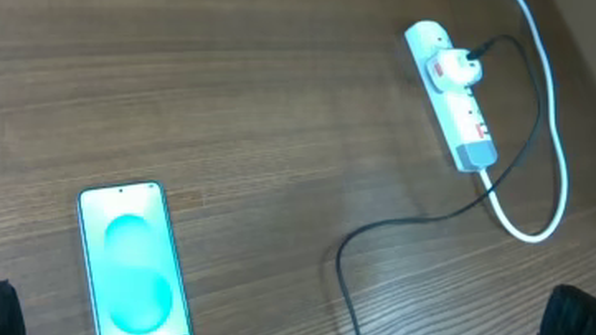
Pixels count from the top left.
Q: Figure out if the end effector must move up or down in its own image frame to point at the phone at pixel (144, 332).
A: down
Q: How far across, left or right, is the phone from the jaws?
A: left 112 mm
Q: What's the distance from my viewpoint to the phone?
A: about 410 mm
